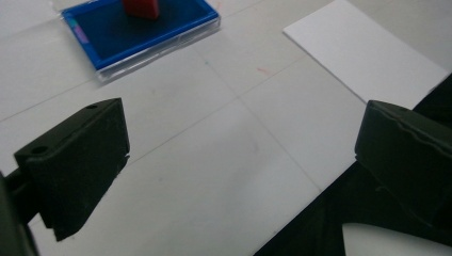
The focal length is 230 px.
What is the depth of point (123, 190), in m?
0.172
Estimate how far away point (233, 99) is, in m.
0.215
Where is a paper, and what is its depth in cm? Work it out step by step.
Position in the image: (368, 52)
Opposite edges: (305, 16), (423, 98)
Size in the image = √((423 − 305)² + (98 − 16)²) = 144 px
Real size ≈ 15.1 cm
Depth = focal length × real size ÷ size in the image = 230 × 15.1 ÷ 144 = 24.1 cm
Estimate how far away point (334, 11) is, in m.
0.280
